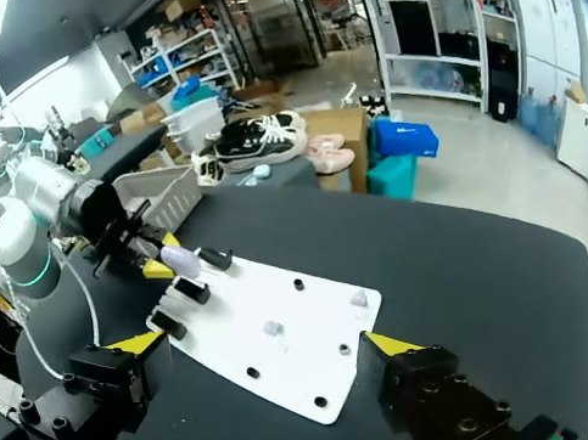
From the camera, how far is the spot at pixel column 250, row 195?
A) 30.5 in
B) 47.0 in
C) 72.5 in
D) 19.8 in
D
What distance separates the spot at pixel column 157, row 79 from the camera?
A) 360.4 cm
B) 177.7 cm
A
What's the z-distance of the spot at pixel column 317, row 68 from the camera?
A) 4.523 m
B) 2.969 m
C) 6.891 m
A
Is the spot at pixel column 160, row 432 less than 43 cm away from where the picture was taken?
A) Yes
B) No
A
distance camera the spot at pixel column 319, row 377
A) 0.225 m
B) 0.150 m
A
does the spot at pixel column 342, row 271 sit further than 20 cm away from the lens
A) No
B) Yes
B
